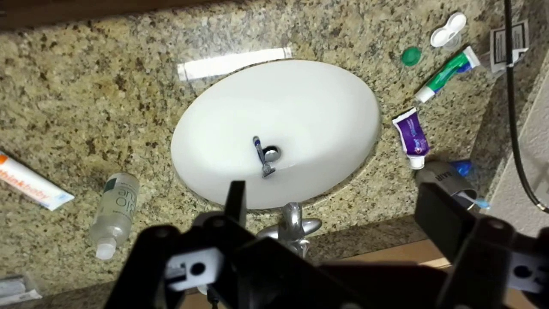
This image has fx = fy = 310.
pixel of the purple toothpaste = (413, 135)
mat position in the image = Not found.
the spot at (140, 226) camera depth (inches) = 26
